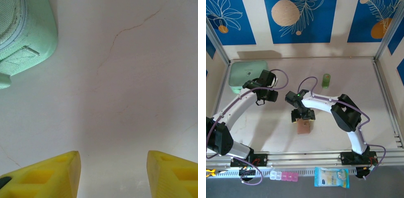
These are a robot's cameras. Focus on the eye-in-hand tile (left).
* **Wrist camera up/down from the gripper's centerline toward the mint pouch at column 7, row 29:** up
* **axial distance tip to the mint pouch at column 7, row 29 (mm):** 103
* **the mint pouch at column 7, row 29 horizontal side vs hand:** left
